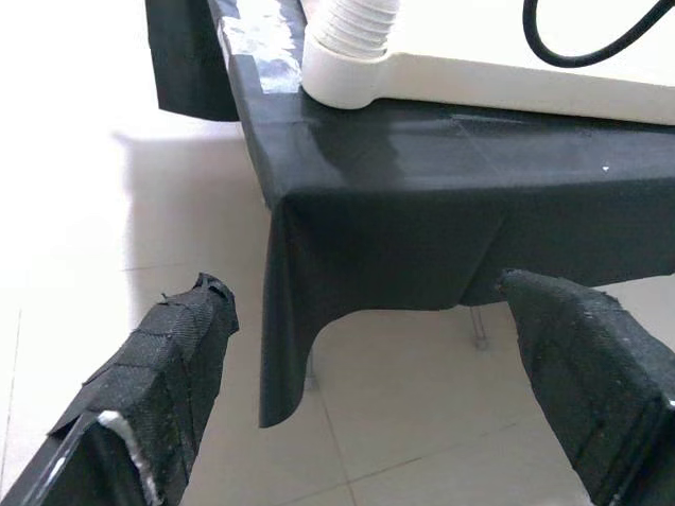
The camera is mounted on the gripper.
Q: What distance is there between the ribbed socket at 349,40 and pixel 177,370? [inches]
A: Around 8.9in.
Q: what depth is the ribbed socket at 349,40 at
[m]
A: Around 0.245m.
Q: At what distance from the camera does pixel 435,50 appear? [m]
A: Around 0.276m.
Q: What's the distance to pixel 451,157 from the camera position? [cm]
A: Around 27.8cm.
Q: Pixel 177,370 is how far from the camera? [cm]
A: Around 7.1cm.
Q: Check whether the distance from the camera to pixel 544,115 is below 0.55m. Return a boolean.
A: True
